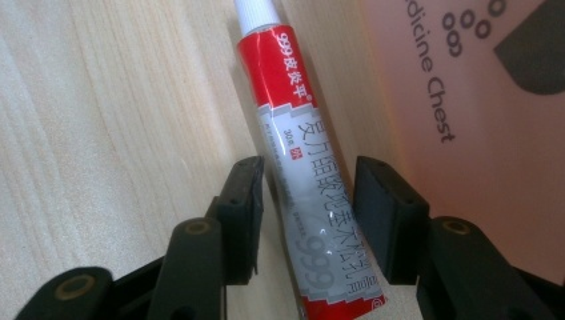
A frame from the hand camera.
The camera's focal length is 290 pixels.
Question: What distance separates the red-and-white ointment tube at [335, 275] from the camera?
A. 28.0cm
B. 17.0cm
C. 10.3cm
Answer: C. 10.3cm

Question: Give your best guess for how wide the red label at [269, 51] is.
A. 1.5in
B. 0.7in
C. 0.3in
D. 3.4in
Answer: B. 0.7in

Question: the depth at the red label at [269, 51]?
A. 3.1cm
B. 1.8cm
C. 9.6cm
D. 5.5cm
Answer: C. 9.6cm

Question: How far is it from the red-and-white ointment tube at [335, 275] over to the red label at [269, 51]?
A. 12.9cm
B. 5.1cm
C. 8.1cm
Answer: C. 8.1cm

